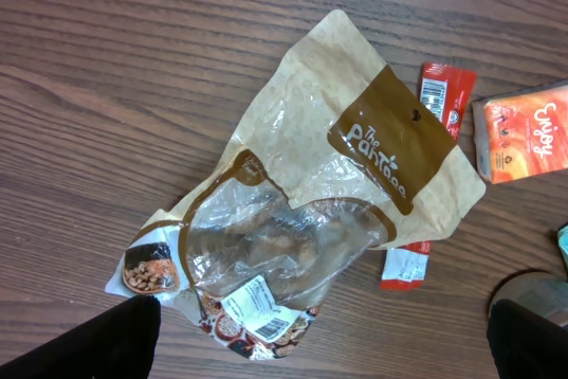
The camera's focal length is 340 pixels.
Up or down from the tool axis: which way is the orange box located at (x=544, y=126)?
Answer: Up.
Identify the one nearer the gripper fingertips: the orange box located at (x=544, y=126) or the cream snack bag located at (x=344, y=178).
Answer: The cream snack bag.
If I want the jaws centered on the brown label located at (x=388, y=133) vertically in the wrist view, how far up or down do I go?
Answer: Up 18 millimetres.
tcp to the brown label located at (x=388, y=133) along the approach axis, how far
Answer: About 122 millimetres.
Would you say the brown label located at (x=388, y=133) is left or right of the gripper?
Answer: Right.
